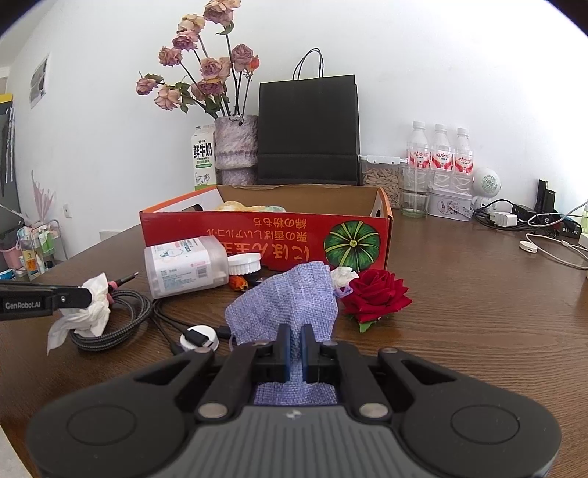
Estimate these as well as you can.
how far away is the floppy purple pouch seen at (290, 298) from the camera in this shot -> 6.5 in.
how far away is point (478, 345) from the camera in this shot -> 7.1 in.
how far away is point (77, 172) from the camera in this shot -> 41.5 in.
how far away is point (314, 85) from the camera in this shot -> 21.8 in.
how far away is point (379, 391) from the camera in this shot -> 2.5 in.
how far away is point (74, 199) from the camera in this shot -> 44.7 in.
